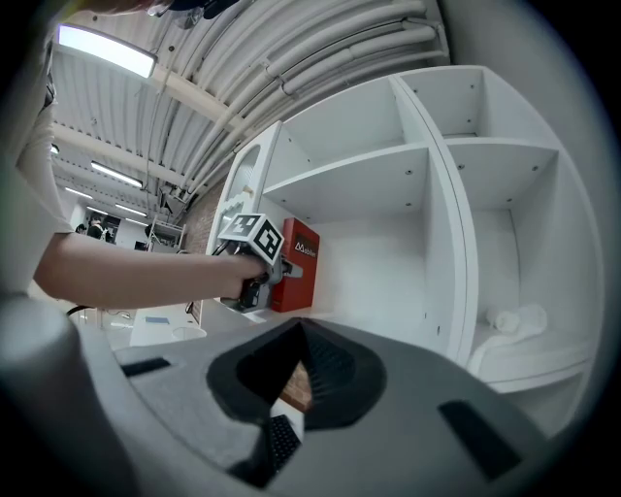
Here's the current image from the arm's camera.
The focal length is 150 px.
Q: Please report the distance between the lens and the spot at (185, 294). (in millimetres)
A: From where the picture was taken, the spot at (185, 294) is about 164 mm away.
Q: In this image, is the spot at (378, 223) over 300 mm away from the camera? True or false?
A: true
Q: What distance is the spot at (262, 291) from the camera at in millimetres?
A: The spot at (262, 291) has a depth from the camera of 251 mm.
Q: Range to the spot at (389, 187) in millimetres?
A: In this image, the depth of the spot at (389, 187) is roughly 285 mm.
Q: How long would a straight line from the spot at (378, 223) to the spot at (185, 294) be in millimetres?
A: The Euclidean distance from the spot at (378, 223) to the spot at (185, 294) measures 478 mm.
